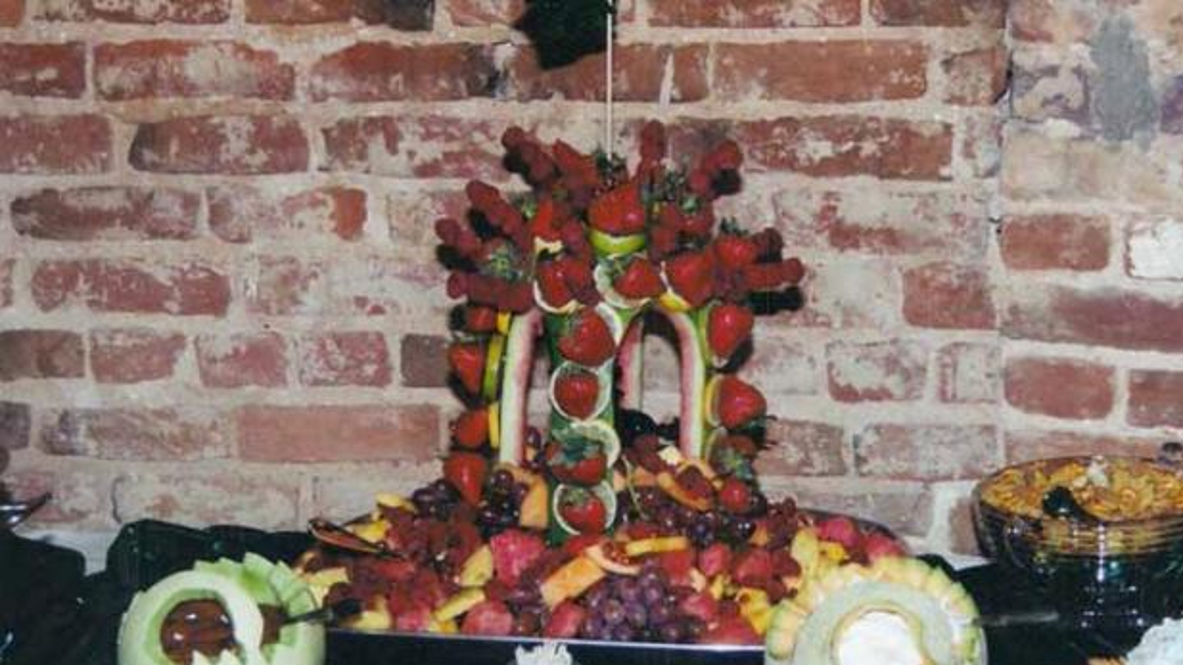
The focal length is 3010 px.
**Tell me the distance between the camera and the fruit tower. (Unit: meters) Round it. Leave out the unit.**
2.7

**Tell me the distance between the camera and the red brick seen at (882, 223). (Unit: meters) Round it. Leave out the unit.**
3.0

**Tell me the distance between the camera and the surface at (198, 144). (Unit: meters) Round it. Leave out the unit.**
3.1

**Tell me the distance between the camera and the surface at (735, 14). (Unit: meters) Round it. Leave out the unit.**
3.0

